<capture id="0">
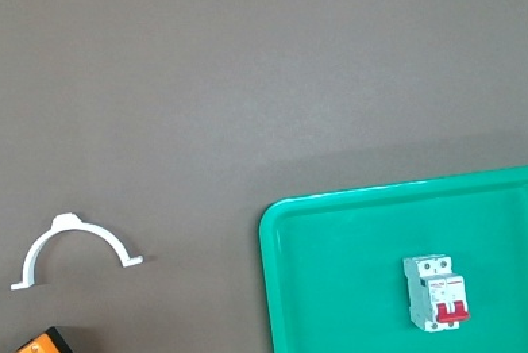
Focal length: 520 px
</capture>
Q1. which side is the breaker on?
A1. right

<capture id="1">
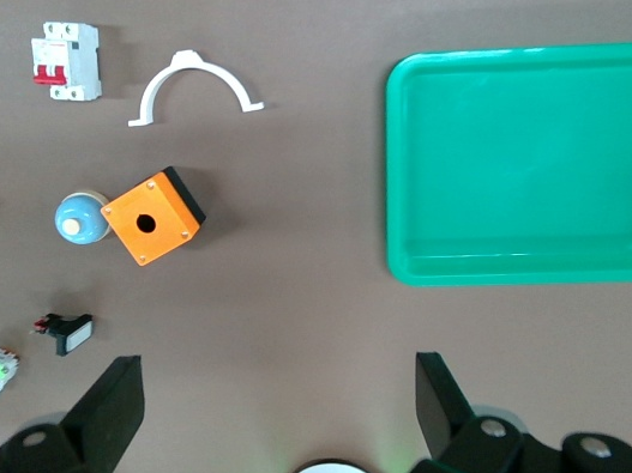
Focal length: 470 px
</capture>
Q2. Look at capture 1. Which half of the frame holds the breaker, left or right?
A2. left

